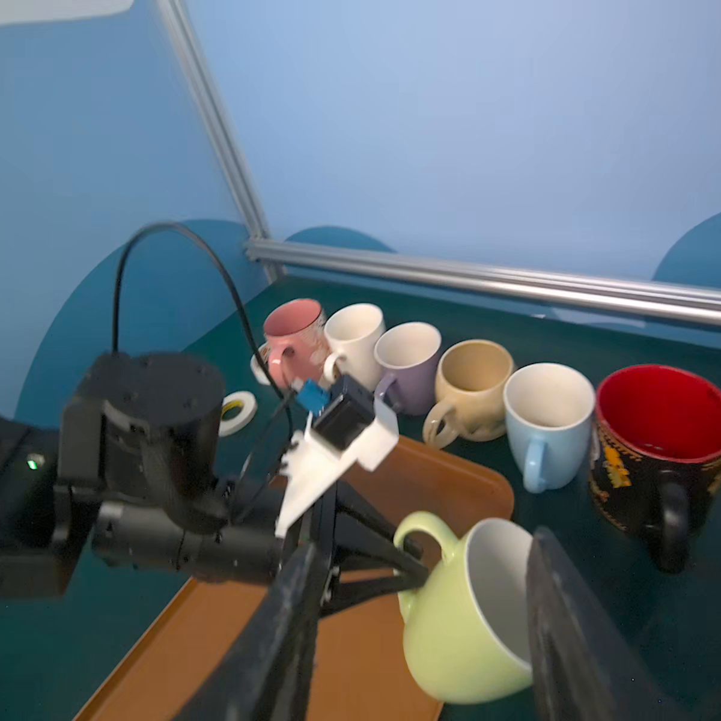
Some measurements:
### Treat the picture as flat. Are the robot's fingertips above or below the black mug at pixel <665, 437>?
Below

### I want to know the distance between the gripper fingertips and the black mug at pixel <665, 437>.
About 39.7cm

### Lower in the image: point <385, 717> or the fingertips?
Point <385, 717>

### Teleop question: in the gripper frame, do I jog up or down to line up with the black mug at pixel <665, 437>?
Down

